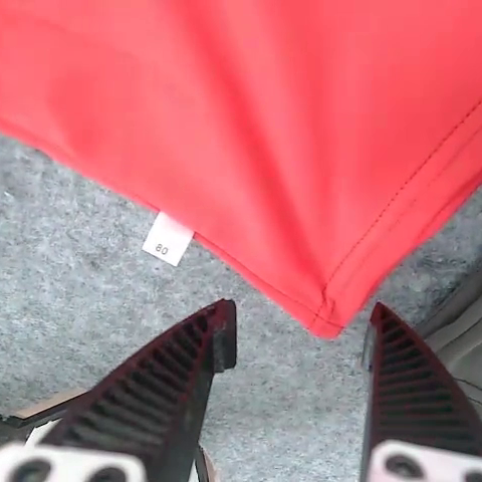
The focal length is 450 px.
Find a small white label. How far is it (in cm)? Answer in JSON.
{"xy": [169, 238], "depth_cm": 19.5}
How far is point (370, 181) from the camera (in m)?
0.166
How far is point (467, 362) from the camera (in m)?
0.188
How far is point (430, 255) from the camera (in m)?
0.189
